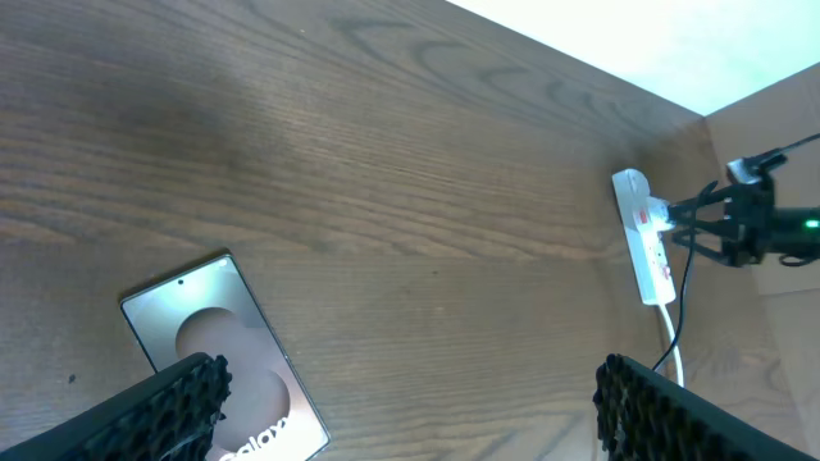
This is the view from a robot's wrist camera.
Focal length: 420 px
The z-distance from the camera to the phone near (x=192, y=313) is 28.8 cm.
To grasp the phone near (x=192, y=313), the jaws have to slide left.
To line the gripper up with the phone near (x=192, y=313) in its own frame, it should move 15.3 cm left and 10.6 cm down.
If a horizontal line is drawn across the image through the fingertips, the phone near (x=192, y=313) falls above it.
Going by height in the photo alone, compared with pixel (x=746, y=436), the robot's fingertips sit higher.
